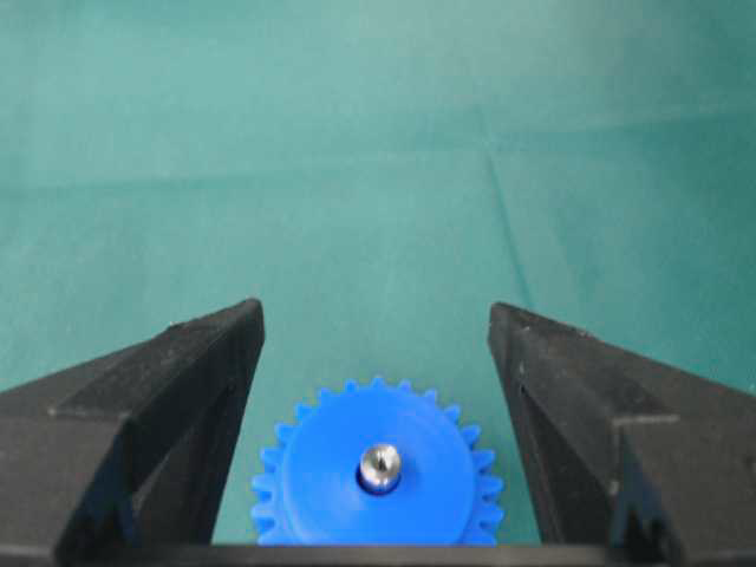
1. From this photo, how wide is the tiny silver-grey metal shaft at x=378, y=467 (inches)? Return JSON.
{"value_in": 0.5}
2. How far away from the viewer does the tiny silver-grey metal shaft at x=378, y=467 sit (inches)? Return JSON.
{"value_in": 8.8}
